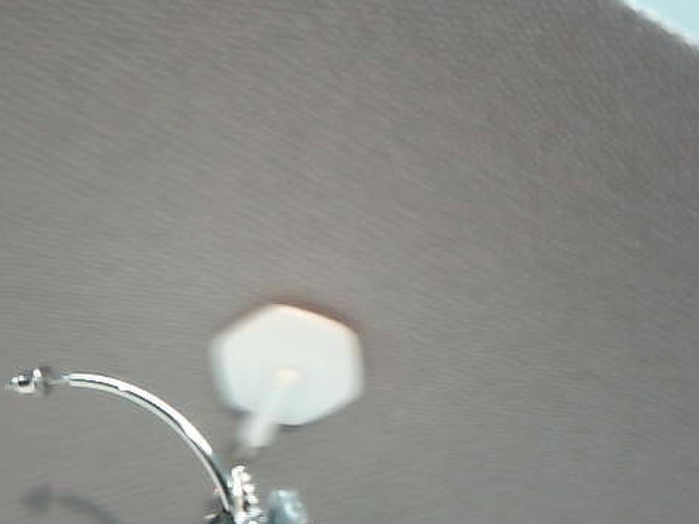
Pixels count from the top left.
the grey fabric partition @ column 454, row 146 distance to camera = 123 mm
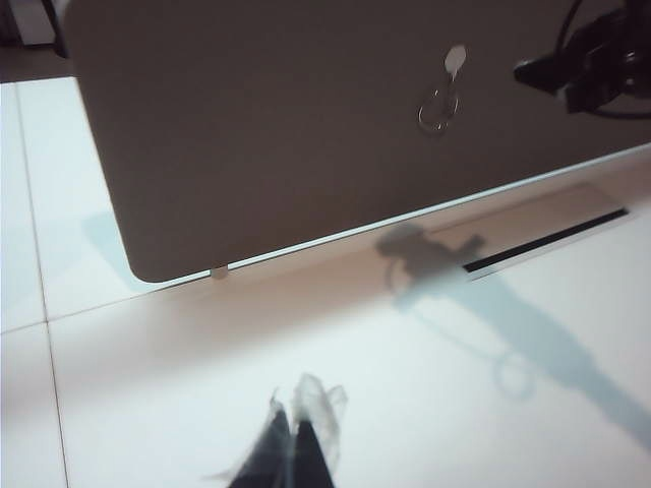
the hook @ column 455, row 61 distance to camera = 549 mm
